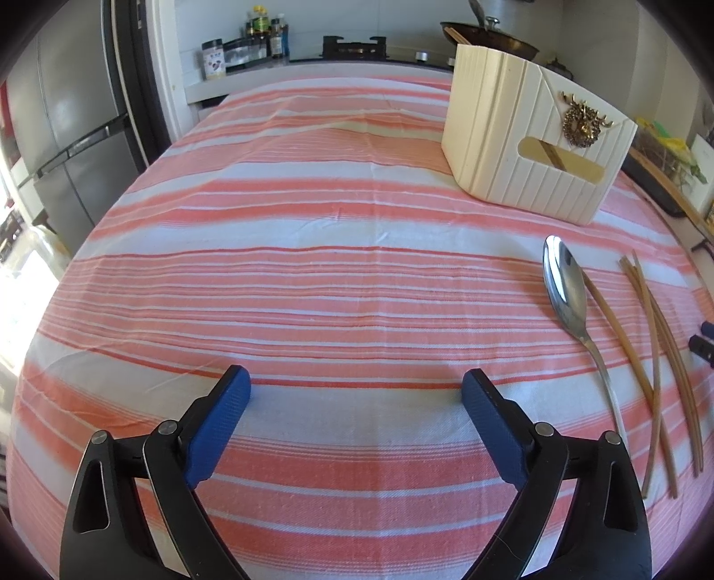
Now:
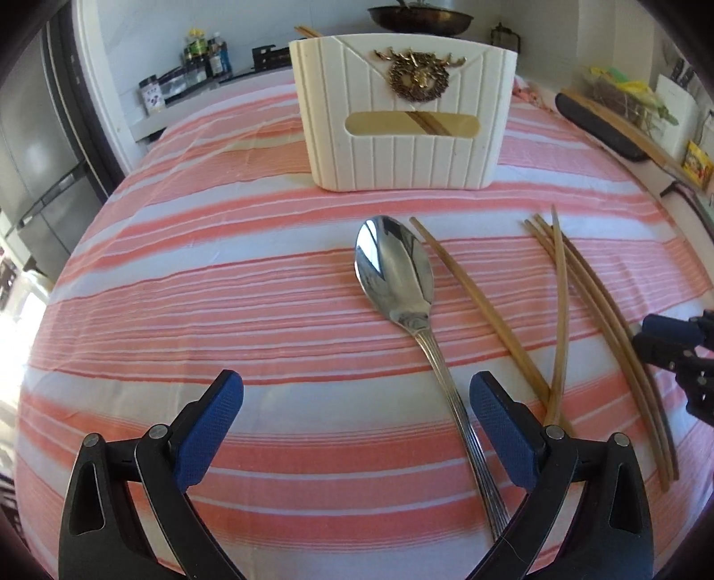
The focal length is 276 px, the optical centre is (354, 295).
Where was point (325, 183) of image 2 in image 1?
[476, 190]
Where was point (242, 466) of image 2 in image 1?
[475, 477]
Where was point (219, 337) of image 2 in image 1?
[421, 333]
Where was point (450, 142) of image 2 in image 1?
[581, 183]
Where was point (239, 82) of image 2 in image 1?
[318, 65]
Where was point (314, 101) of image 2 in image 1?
[500, 112]
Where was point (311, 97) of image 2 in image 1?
[498, 108]
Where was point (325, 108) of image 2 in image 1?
[509, 123]
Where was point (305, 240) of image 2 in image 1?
[480, 243]
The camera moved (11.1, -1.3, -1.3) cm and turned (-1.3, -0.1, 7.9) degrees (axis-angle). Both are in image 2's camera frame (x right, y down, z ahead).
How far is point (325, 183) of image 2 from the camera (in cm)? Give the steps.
Match in image 1: (476, 190)
Lens distortion: too large to triangulate
Estimated depth ≈ 20.7 cm
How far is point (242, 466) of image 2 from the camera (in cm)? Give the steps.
Match in image 1: (475, 477)
Lens distortion: too large to triangulate
Estimated depth ≈ 10.1 cm
